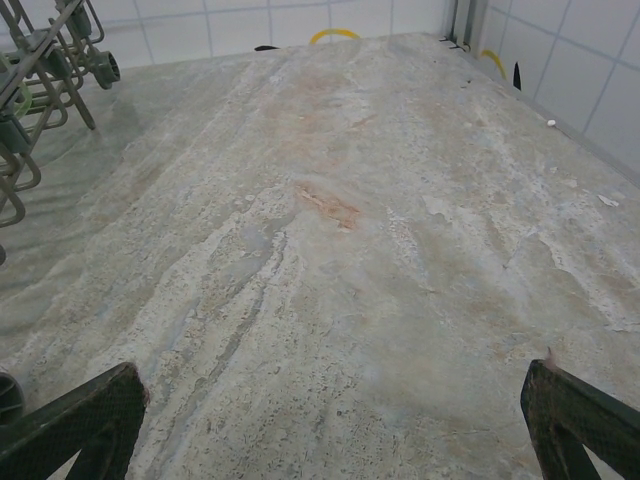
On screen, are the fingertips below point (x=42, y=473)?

No.

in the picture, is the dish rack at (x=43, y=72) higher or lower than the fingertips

Higher.

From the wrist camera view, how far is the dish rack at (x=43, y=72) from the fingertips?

Approximately 25.1 centimetres.

